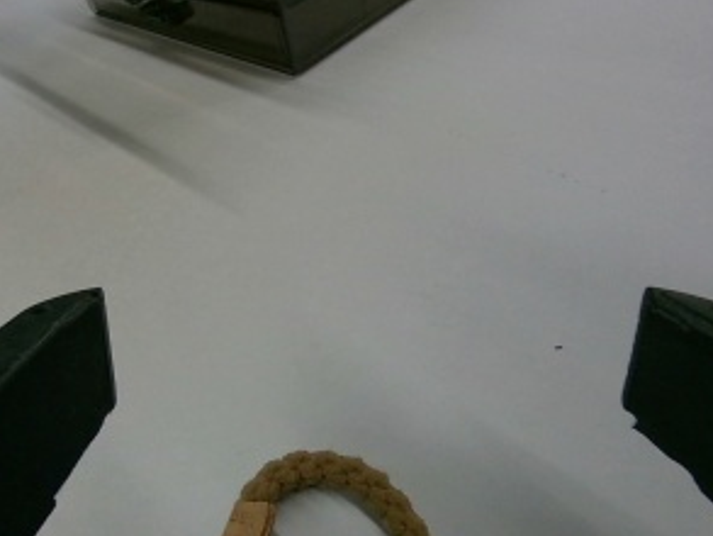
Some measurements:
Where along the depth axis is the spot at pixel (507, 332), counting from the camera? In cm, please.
16.2 centimeters

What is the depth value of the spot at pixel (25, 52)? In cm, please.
37.4 centimeters

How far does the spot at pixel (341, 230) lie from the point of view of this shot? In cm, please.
20.0 centimeters

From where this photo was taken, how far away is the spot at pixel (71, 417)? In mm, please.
74 millimeters

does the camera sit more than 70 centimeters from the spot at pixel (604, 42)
no

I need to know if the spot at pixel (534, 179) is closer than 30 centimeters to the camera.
yes

